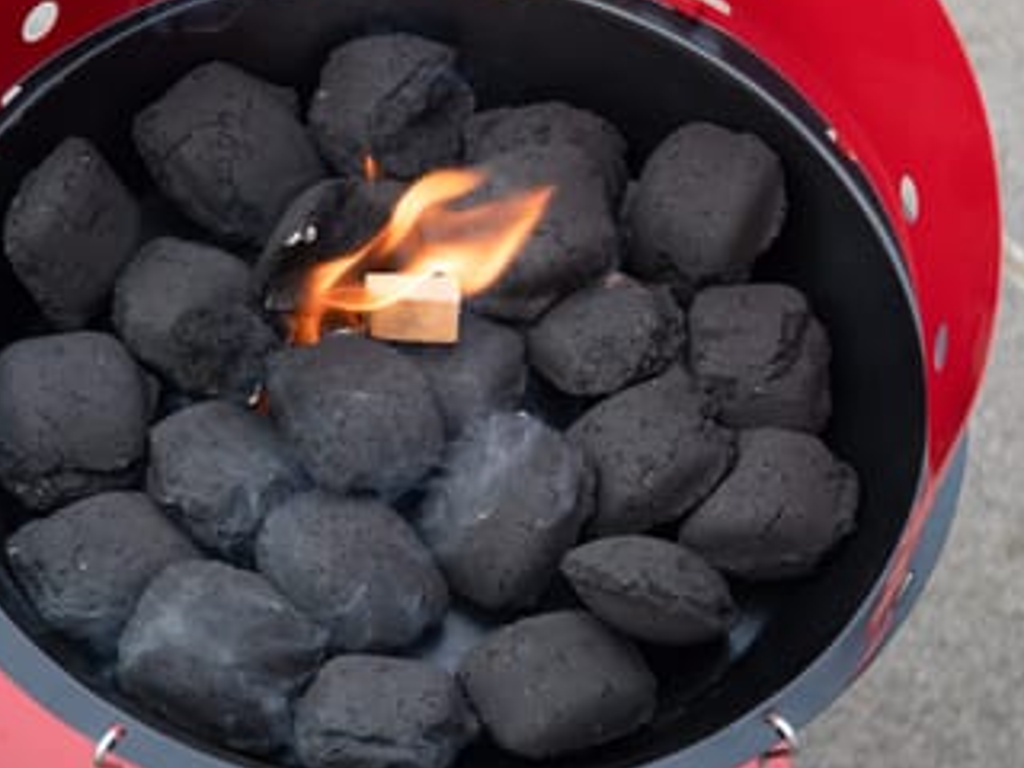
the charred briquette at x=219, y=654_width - 5.9 centimetres
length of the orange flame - 10.2 centimetres
